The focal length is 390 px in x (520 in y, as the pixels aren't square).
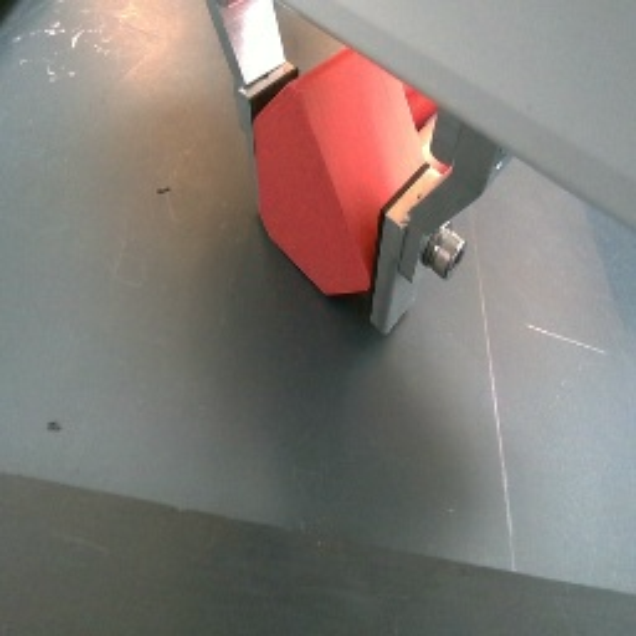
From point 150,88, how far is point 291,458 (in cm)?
16.1

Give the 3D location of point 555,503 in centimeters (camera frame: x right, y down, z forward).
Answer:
(7.7, 4.4, 12.0)

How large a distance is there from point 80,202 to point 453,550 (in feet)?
0.557

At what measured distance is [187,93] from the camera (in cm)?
19.6

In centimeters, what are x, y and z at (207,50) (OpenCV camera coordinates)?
(-5.7, -11.1, 21.3)

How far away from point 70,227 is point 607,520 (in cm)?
20.6

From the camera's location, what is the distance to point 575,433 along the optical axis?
0.429 feet

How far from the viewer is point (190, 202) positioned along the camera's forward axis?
0.164 m

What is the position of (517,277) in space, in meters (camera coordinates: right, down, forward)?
(0.085, -0.013, 0.158)

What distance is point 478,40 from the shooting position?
0.201ft

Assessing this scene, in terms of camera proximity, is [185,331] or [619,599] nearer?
[619,599]

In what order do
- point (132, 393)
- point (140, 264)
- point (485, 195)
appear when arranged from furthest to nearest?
1. point (485, 195)
2. point (140, 264)
3. point (132, 393)

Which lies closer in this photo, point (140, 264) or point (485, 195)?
point (140, 264)

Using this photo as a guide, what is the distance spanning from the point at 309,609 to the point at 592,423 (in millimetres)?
112

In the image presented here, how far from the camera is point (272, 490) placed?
0.382 feet

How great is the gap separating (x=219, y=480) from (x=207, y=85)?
15.4 cm

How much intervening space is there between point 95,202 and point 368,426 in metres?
0.130

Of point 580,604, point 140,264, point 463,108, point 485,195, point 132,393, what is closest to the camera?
point 463,108

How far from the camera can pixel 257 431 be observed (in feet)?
0.407

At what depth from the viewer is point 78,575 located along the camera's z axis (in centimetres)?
7.9

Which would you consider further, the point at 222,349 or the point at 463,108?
the point at 222,349

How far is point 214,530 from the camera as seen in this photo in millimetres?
100

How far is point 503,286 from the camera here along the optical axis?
0.156 m
